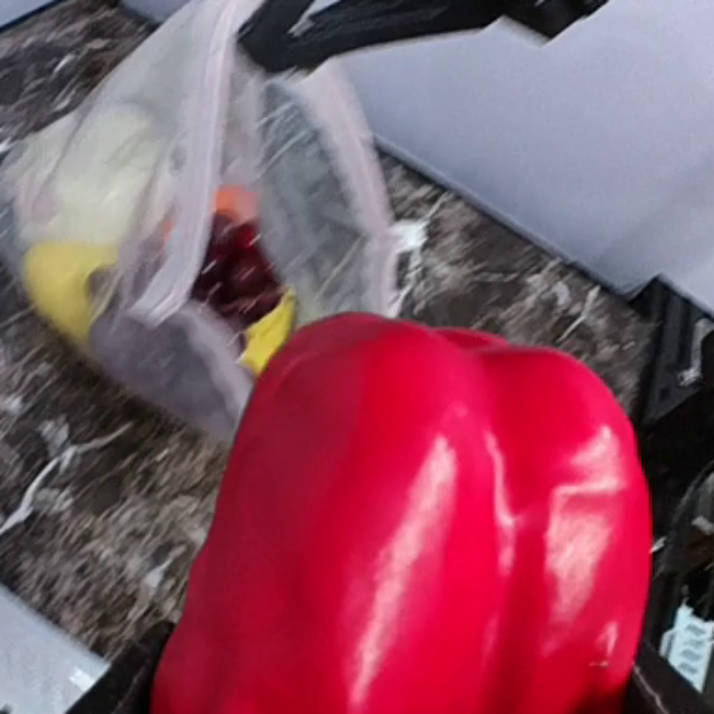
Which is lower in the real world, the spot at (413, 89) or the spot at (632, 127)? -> the spot at (413, 89)
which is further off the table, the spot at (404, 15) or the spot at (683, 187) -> the spot at (404, 15)
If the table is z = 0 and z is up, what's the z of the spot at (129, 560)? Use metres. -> 0.000m
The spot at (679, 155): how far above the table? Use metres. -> 0.123m
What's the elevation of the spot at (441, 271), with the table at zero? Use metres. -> 0.000m
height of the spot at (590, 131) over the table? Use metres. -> 0.091m
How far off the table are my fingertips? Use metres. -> 0.264m
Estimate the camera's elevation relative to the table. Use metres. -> 0.364m
